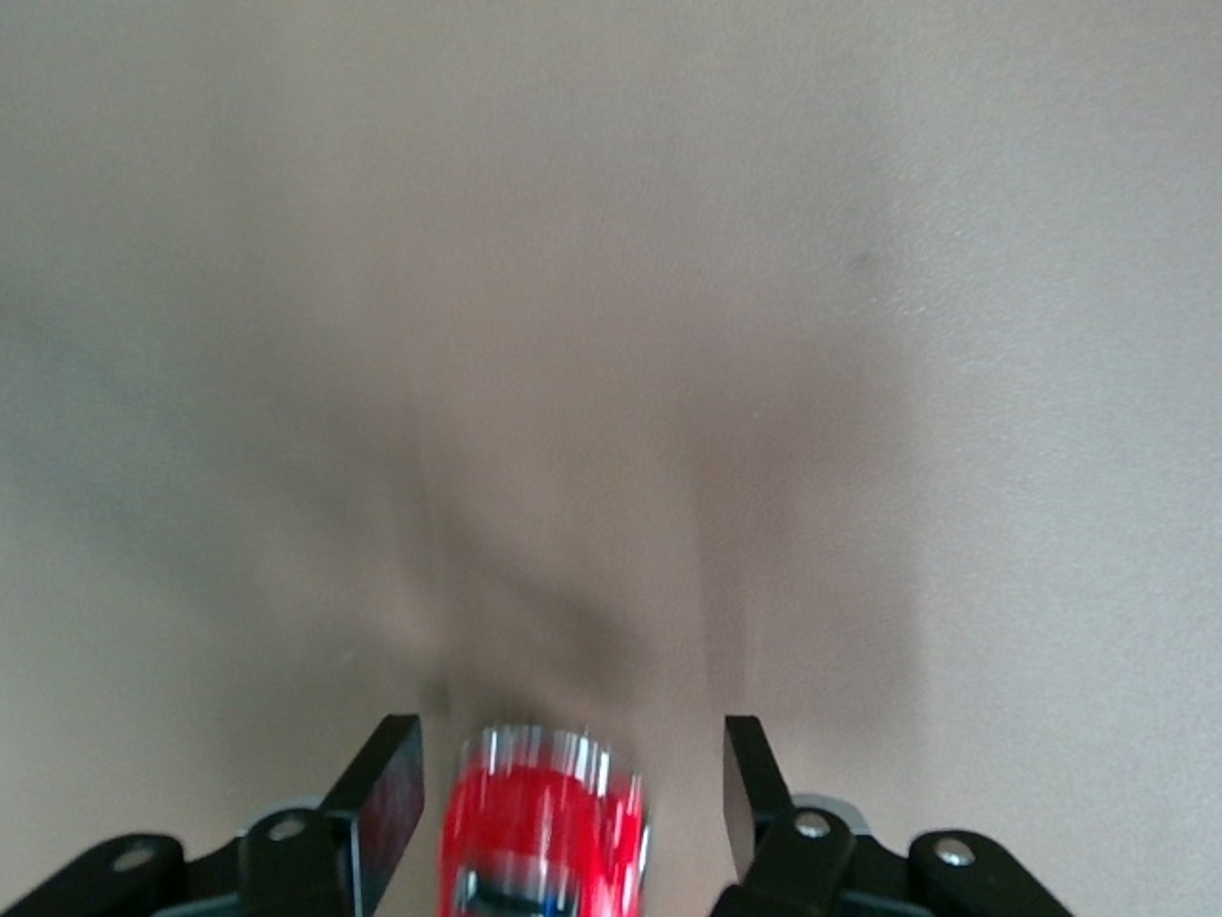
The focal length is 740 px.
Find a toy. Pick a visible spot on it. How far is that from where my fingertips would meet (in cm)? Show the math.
Where the fingertips would meet: pixel (570, 746), depth ≈ 16.4 cm
Toy: pixel (547, 830), depth ≈ 16.0 cm
Ahead = object depth - fingertip depth = 16.0 - 16.4 = -0.4 cm
Right of the fingertips ≈ -0.5 cm
Down from the fingertips ≈ 1.7 cm
Distance = √(ahead² + right² + down²) = √((-0.4)² + (-0.5)² + 1.7²) = 1.8 cm
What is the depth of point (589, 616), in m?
0.163
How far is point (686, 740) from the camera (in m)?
0.164
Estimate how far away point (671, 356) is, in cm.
14.8
